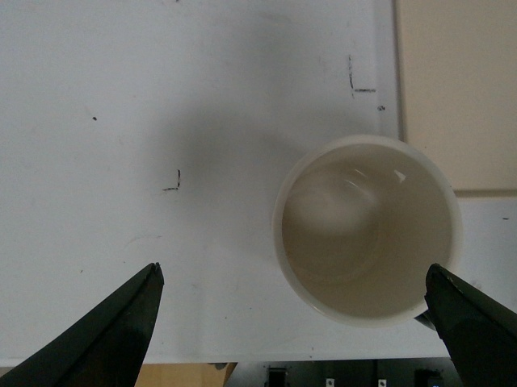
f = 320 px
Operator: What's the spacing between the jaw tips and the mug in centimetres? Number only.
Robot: 15.3
